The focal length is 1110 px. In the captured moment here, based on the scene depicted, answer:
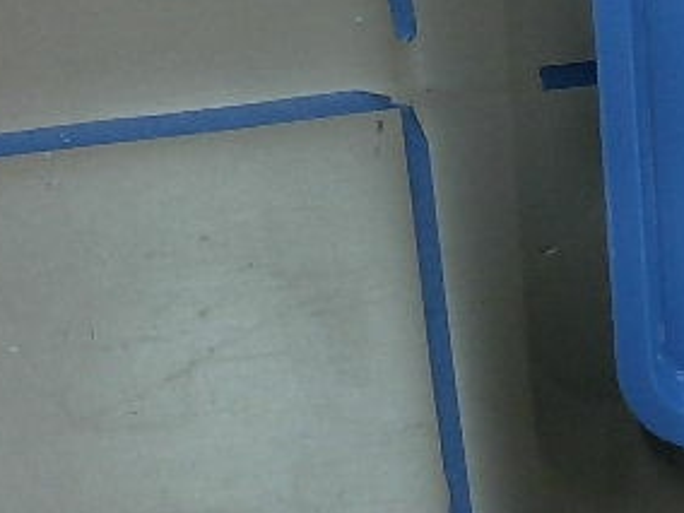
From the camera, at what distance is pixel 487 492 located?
49.6cm

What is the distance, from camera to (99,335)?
50.2 cm

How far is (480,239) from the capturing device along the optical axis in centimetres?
47.8

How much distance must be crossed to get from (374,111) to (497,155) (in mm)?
56

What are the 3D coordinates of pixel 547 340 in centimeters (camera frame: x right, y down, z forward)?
(9.0, 3.7, 48.3)

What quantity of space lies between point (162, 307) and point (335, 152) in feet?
0.334

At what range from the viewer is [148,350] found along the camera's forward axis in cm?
50.1

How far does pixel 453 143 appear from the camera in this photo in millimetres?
473

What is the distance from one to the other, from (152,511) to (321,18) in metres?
0.231

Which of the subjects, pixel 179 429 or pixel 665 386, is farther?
pixel 179 429

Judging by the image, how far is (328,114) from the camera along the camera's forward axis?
1.561 ft

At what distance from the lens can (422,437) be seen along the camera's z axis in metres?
0.495

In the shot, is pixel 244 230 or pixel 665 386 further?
pixel 244 230

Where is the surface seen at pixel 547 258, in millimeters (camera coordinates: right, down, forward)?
(89, 1, 477)

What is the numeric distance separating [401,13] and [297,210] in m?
0.096

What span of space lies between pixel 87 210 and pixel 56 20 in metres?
0.082

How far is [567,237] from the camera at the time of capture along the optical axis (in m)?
0.474

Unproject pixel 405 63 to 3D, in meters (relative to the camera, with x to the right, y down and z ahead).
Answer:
(0.027, -0.082, 0.469)

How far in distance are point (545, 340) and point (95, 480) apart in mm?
209

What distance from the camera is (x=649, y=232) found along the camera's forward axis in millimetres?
447
